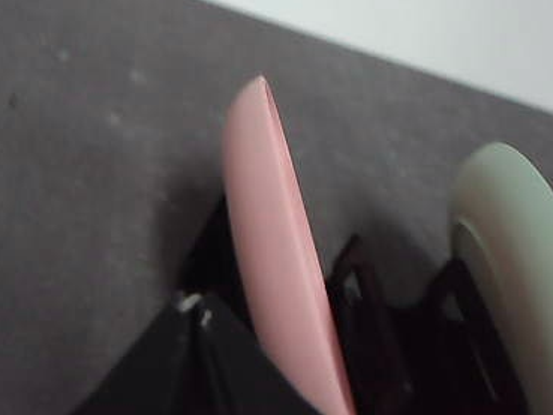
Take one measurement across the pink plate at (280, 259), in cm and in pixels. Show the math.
Actual size ≈ 3.2 cm
Opposite edges: (240, 278), (318, 259)
Size in pixels = √((318 - 240)² + (278 - 259)²) = 80 px
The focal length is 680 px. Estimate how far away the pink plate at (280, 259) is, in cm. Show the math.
Distance from the camera = focal length × actual size / size in pixels = 680 × 3.2 / 80 = 27.2 cm
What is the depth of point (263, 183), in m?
0.27
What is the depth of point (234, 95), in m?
0.63
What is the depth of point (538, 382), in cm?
31.7
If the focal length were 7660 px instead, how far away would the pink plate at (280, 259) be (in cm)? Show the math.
Distance from the camera = focal length × actual size / size in pixels = 7660 × 3.2 / 80 = 306.4 cm
